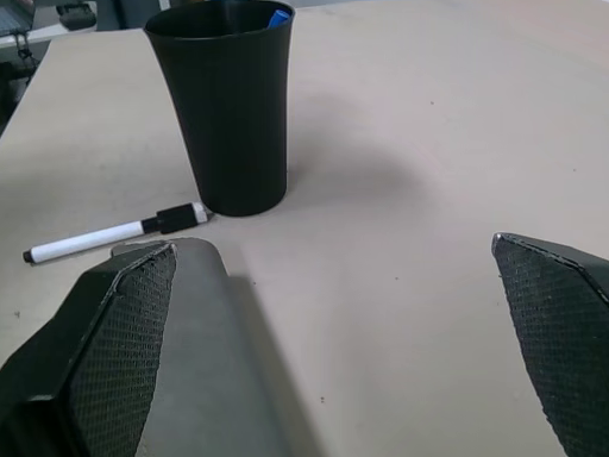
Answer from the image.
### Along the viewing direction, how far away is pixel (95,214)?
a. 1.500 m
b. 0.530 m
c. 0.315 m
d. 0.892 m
c

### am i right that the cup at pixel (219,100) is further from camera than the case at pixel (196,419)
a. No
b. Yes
b

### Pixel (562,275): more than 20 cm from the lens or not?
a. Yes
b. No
b

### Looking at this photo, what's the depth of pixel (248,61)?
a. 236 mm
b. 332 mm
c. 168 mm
a

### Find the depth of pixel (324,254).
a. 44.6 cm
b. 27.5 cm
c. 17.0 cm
b

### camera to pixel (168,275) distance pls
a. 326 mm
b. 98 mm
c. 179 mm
b

